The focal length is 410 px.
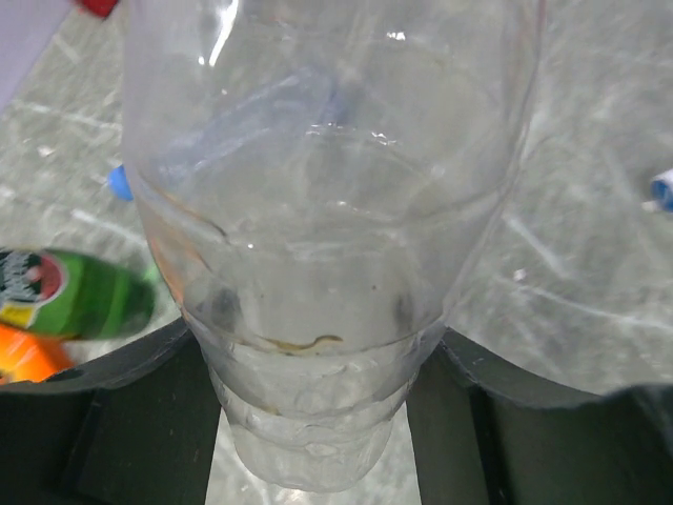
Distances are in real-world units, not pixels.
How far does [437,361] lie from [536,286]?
241 mm

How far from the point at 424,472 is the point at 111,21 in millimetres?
555

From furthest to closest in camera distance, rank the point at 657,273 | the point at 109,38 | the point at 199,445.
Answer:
the point at 109,38 → the point at 657,273 → the point at 199,445

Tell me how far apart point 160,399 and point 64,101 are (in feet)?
1.618

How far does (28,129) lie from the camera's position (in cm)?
45.2

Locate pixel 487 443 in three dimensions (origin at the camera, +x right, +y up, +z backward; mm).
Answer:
(24, -29, -63)

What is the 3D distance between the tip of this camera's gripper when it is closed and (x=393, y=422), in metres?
0.191

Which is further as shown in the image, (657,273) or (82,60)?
(82,60)

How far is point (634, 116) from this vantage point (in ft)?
1.032

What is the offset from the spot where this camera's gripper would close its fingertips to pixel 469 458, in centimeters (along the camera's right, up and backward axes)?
(2.9, -1.8, 7.8)

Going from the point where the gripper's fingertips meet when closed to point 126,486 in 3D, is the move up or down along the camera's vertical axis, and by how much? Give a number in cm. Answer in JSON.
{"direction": "down", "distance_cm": 2.6}

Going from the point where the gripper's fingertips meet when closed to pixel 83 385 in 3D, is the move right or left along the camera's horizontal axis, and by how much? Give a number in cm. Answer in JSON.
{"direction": "left", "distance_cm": 3.5}

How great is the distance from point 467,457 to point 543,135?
0.320 metres

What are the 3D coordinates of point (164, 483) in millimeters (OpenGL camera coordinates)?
(-37, -50, -88)

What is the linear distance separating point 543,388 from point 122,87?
495mm

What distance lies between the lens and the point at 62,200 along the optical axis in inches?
16.51

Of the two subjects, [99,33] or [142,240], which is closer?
[142,240]

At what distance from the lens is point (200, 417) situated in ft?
0.359

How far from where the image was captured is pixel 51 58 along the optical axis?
18.54 inches

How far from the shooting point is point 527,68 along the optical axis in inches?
13.83

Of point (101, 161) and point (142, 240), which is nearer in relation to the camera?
point (142, 240)

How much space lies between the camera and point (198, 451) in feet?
0.355

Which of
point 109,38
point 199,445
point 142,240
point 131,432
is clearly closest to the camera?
point 131,432

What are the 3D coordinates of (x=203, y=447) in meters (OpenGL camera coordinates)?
(-0.036, -0.053, -0.113)

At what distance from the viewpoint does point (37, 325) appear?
271 mm

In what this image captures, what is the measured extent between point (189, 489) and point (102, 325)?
0.842ft

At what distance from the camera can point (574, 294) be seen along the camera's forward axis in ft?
0.969
